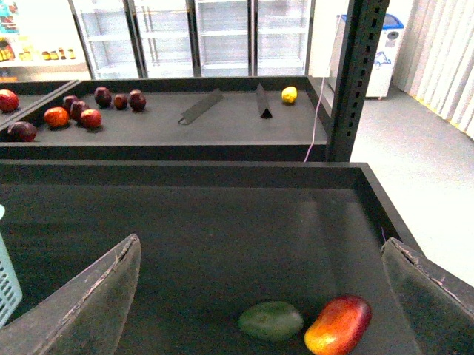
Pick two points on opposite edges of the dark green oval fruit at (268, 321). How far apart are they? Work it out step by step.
True size ~ 10.0 cm
Edges: (238, 321), (303, 321)
Apparent size = 303 - 238 = 65 px
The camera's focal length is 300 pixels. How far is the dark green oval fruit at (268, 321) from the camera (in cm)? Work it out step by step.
Depth = focal length * true size / apparent size = 300 * 10.0 / 65 = 46.2 cm
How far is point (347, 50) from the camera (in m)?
0.65
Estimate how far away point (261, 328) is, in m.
0.44
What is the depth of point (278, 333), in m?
0.44
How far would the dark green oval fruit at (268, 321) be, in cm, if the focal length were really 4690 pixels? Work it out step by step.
Depth = focal length * true size / apparent size = 4690 * 10.0 / 65 = 721.5 cm
